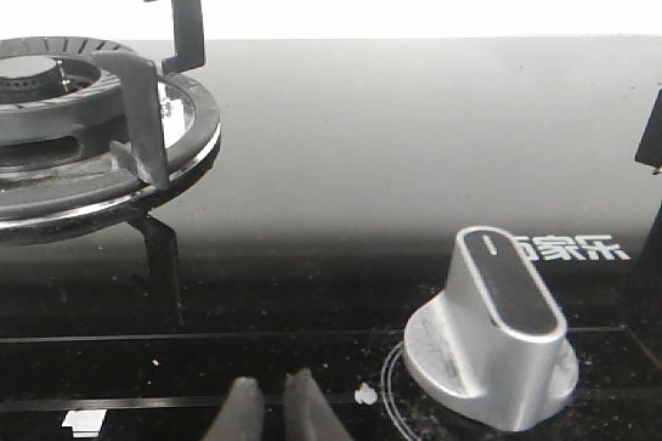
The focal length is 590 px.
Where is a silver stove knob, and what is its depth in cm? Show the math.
Position in the image: (492, 337)
Opposite edges: (459, 413), (538, 273)
Apparent span = √((538 − 459)² + (413 − 273)²) = 161 px
True span ≈ 3.8 cm
Distance = focal length × true span ÷ apparent span = 590 × 3.8 ÷ 161 = 13.9 cm
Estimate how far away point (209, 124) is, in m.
0.306
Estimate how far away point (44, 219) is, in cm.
24.0
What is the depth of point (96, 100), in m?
0.270
